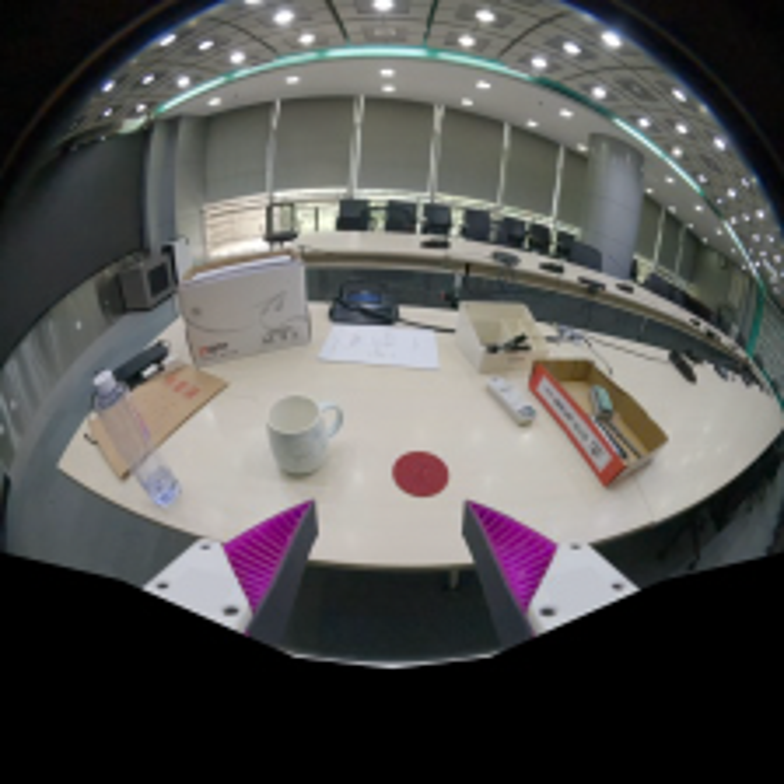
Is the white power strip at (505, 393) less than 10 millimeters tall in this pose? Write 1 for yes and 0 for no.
0
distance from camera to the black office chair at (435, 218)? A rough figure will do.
~4609 millimeters
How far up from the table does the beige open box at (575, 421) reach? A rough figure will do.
~72 millimeters
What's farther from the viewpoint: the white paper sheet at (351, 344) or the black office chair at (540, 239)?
the black office chair
